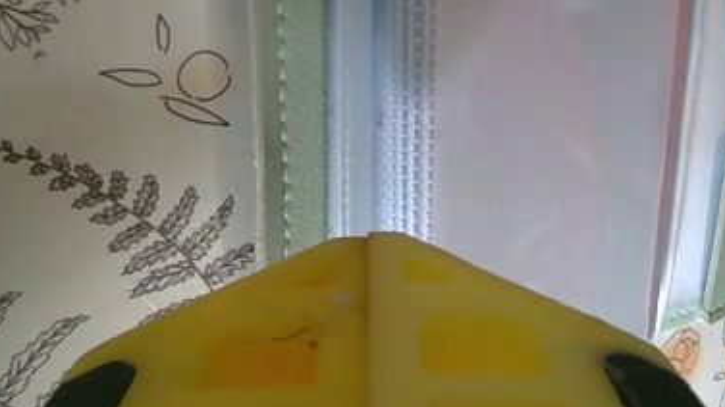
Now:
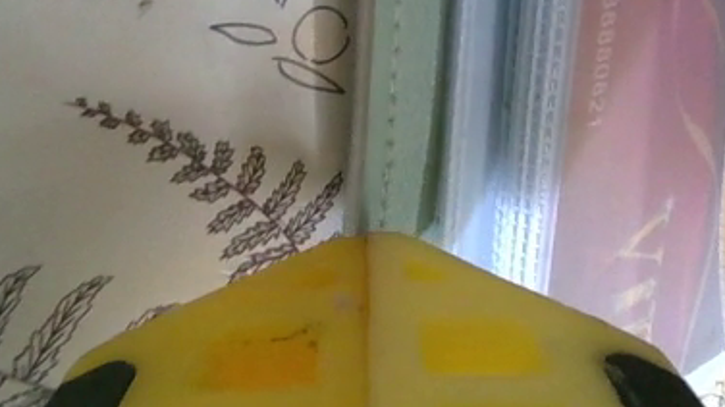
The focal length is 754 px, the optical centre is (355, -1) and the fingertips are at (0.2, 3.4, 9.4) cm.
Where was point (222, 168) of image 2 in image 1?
[119, 195]
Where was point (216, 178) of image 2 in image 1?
[114, 203]
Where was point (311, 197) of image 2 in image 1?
[205, 219]
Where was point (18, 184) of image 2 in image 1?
out of view
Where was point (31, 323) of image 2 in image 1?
out of view
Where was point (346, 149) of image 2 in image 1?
[235, 174]
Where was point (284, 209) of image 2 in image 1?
[179, 229]
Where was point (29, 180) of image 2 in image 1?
out of view
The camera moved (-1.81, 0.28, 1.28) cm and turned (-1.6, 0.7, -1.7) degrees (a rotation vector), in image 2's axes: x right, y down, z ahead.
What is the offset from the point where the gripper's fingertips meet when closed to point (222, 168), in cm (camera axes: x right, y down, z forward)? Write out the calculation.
In image 1: (119, 195)
Lens distortion: small
Without the rotation = (119, 195) rotated by (1.6, -0.7, 1.7) degrees = (105, 166)
Shift in x = 105 - 222 = -117 px
Pixels from centre = 105 - 355 = -250 px
Depth = (focal length * move right - pixels from centre * move ahead) / shift = (754 * (-1.81) - (-250) * 1.28) / (-117) = (-1364.74 - (-320)) / (-117) = -1044.74 / (-117) = 8.9 cm
Right of the camera = (x - centre x) * depth / focal length = (222 - 355) * 8.9 / 754 = -1.6 cm
Down from the camera = (y - centre y) * depth / focal length = (168 - (-1)) * 8.9 / 754 = 2.0 cm
From the fingertips = (right, down, depth) - fingertips = (-1.6, 2.0, 8.9) - (0.2, 3.4, 9.4) = (-1.8, -1.4, -0.5) cm
Between the fingers? maybe
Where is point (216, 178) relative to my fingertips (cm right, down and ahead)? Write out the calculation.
In image 1: (114, 203)
Lens distortion: small
Without the rotation = (114, 203) rotated by (1.6, -0.7, 1.7) degrees = (100, 174)
Shift in x = 100 - 216 = -116 px
Pixels from centre = 100 - 355 = -255 px
Depth = (focal length * move right - pixels from centre * move ahead) / shift = (754 * (-1.81) - (-255) * 1.28) / (-116) = (-1364.74 - (-326.4)) / (-116) = -1038.34 / (-116) = 9.0 cm
Right of the camera = (x - centre x) * depth / focal length = (216 - 355) * 9.0 / 754 = -1.7 cm
Down from the camera = (y - centre y) * depth / focal length = (178 - (-1)) * 9.0 / 754 = 2.1 cm
From the fingertips = (right, down, depth) - fingertips = (-1.7, 2.1, 9.0) - (0.2, 3.4, 9.4) = (-1.9, -1.3, -0.4) cm
Between the fingers? maybe
